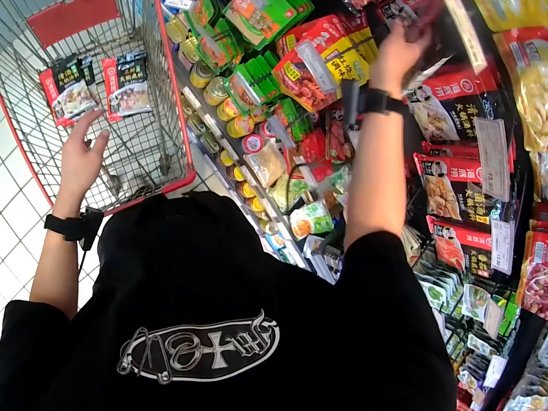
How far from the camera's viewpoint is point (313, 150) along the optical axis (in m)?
0.833

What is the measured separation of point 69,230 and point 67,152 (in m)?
0.121

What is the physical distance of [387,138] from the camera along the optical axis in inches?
13.92

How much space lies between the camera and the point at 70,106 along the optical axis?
64.7 centimetres

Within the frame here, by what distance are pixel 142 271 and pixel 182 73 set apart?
85.7 centimetres

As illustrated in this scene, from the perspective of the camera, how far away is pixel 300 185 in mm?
1084

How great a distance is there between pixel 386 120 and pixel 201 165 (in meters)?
1.209

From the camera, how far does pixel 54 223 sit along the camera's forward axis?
28.8 cm

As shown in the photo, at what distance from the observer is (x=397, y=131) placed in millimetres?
354

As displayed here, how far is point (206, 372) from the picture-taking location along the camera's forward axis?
17.6cm

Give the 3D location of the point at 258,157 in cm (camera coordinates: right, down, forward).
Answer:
(-5.7, -18.5, 104.4)

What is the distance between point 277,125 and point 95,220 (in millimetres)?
524

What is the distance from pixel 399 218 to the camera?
35.8 cm

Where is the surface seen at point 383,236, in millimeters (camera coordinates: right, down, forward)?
(151, 39, 347)

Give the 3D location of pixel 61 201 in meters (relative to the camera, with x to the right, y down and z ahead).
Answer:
(-0.299, -0.010, 0.300)

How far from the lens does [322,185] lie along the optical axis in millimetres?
1151
